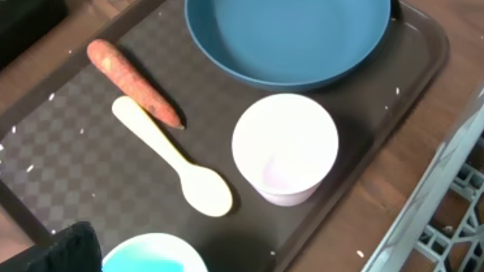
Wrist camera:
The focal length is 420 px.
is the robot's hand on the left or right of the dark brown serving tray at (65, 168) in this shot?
right

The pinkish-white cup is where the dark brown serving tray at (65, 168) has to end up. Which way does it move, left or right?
right

